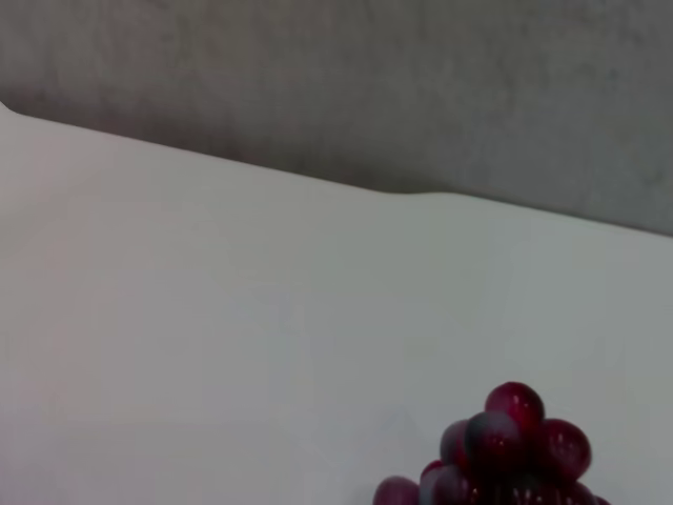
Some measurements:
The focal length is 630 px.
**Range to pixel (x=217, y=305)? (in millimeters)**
353 mm.

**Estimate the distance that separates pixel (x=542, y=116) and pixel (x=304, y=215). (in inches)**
7.1 in.

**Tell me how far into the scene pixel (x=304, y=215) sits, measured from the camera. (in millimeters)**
445 mm.

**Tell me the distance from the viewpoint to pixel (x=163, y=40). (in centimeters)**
49.9 cm.

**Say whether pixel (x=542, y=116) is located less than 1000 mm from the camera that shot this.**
Yes.

